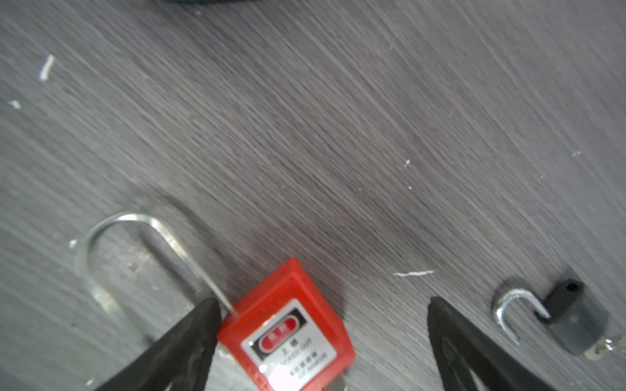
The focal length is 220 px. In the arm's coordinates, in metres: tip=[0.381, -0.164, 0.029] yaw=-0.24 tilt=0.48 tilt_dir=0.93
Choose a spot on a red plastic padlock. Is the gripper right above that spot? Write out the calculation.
Red plastic padlock: at (285, 337)
Spot straight below the gripper: (319, 313)
Gap right in the image ≈ -0.015 m
Gap up in the image ≈ -0.007 m
Image right, in the arm's axes = (cos(yaw), sin(yaw)) = (cos(-0.24), sin(-0.24)) = (0.971, -0.238)
Image up, in the arm's axes = (-sin(yaw), cos(yaw)) = (0.238, 0.971)
Move = gap right × image right + gap up × image up = -0.015 × (0.971, -0.238) + (-0.007) × (0.238, 0.971) = (-0.016, -0.003) m
New position = tip + move = (0.381, -0.164) + (-0.016, -0.003) = (0.365, -0.167) m
Distance to move = √((-0.016)² + (-0.003)²) = 0.016 m
Lined up (within 0.02 m)? 0.016 < 0.02, so yes
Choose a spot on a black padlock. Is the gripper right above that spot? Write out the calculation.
Black padlock: at (577, 323)
Spot straight below the gripper: (319, 313)
Gap right in the image ≈ 0.152 m
Gap up in the image ≈ -0.025 m
Image right, in the arm's axes = (cos(yaw), sin(yaw)) = (cos(-0.24), sin(-0.24)) = (0.971, -0.238)
Image up, in the arm's axes = (-sin(yaw), cos(yaw)) = (0.238, 0.971)
Move = gap right × image right + gap up × image up = 0.152 × (0.971, -0.238) + (-0.025) × (0.238, 0.971) = (0.142, -0.060) m
New position = tip + move = (0.381, -0.164) + (0.142, -0.060) = (0.523, -0.224) m
Distance to move = √(0.142² + (-0.060)²) = 0.154 m
Lined up (within 0.02 m)? 0.154 ≥ 0.02, so no
